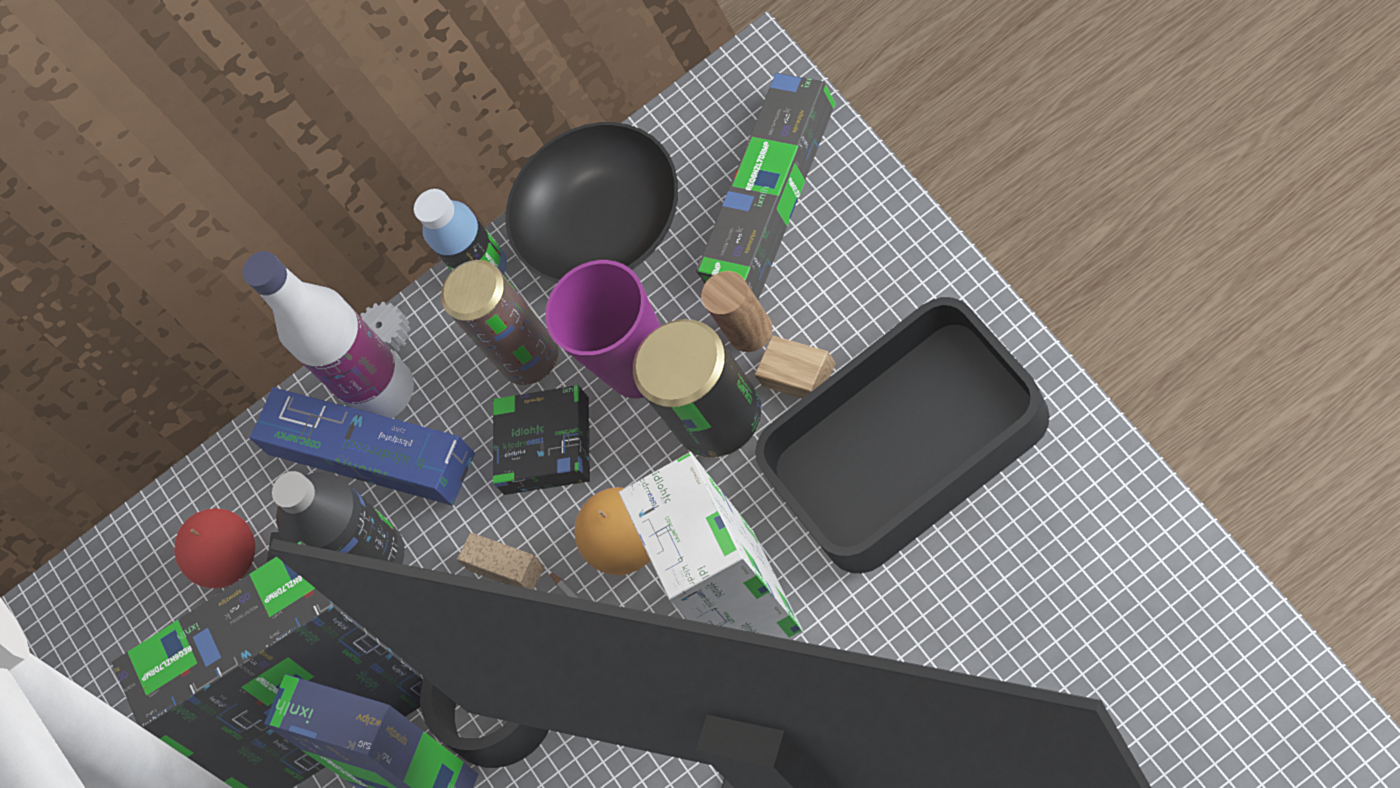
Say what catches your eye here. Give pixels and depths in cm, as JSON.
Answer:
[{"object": "block", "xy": [793, 367], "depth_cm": 218.4}]

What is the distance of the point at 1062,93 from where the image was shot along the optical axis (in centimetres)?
311.9

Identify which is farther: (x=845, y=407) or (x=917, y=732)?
(x=845, y=407)

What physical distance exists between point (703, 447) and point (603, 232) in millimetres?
241

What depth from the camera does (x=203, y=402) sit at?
9.111ft

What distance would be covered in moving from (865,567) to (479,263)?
1.280 ft

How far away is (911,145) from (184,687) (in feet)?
4.536

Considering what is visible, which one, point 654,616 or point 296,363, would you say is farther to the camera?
point 296,363

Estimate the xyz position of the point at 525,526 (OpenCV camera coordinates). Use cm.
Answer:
(-14.1, 10.7, 222.9)

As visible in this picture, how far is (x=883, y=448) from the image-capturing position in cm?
215.5

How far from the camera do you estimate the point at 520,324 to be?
2209 mm

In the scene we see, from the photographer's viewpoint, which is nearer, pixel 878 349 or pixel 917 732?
pixel 917 732

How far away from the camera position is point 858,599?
2.112 metres

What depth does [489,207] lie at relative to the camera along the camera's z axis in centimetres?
280.7

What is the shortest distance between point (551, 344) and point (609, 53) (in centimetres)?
55.7

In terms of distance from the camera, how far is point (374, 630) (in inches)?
73.46

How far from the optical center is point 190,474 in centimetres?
235.1

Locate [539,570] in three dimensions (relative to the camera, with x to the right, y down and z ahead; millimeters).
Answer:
(-128, 141, 2201)
